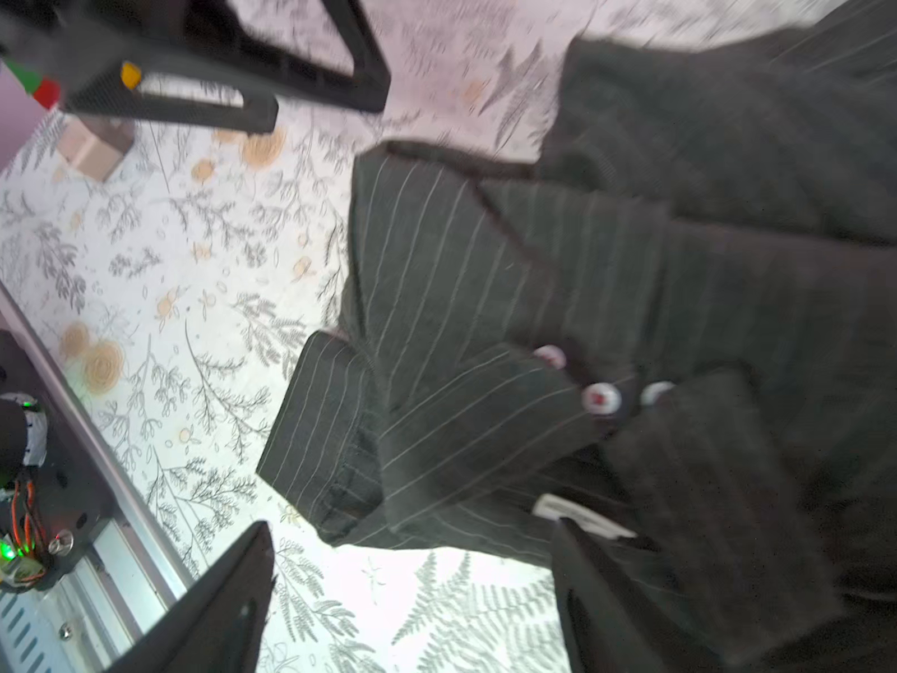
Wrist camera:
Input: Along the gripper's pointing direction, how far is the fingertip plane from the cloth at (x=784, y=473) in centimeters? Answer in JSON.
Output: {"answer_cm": 3.7}
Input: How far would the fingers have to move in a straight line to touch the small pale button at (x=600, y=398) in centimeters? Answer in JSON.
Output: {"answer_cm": 8.9}
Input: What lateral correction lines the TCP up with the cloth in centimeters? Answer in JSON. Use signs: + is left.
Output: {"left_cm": -13.6}
